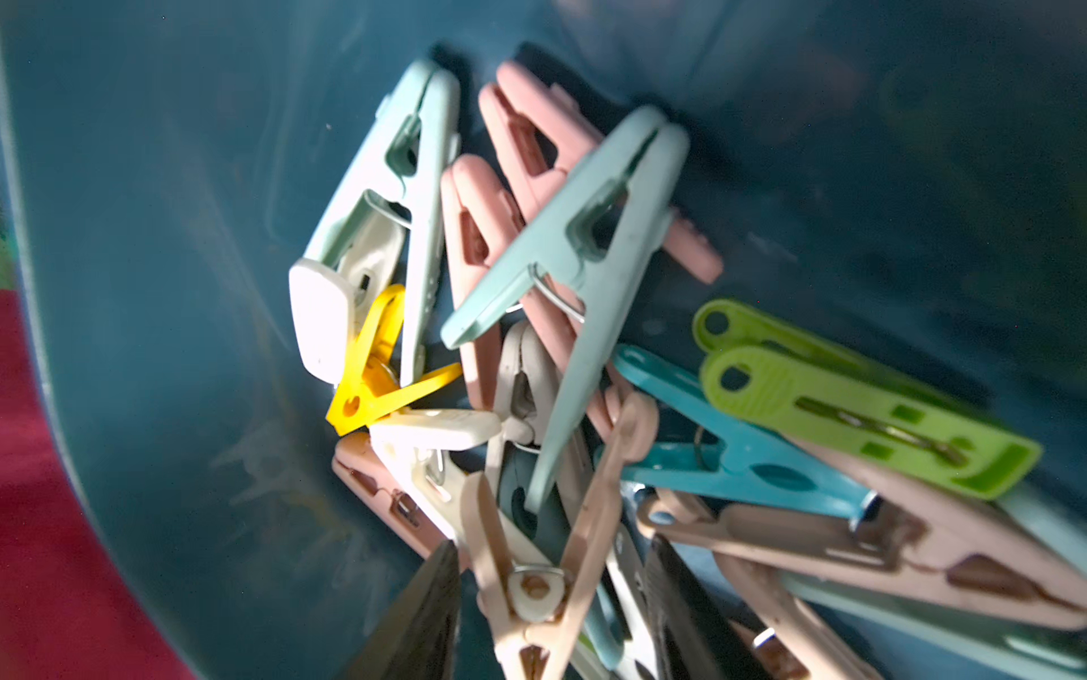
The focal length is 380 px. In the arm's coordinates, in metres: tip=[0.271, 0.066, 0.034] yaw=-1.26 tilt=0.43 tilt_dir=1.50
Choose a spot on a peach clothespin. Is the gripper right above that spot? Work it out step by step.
Peach clothespin: at (535, 589)
Going straight down, the gripper lands at: (551, 559)
Offset right in the image ≈ -0.001 m
Offset up in the image ≈ -0.002 m
Image right, in the arm's axes = (cos(yaw), sin(yaw)) = (cos(-1.26), sin(-1.26)) = (0.306, -0.952)
Image up, in the arm's axes = (-sin(yaw), cos(yaw)) = (0.952, 0.306)
Move = offset right * image right + offset up * image up = -0.001 * (0.306, -0.952) + (-0.002) * (0.952, 0.306) = (-0.002, 0.000) m
Goal = tip + move = (0.271, 0.066) + (-0.002, 0.000) = (0.269, 0.066) m
Distance to move = sqrt((-0.002)^2 + 0.000^2) = 0.002 m
Lined up (within 0.02 m)? 0.002 < 0.02, so yes
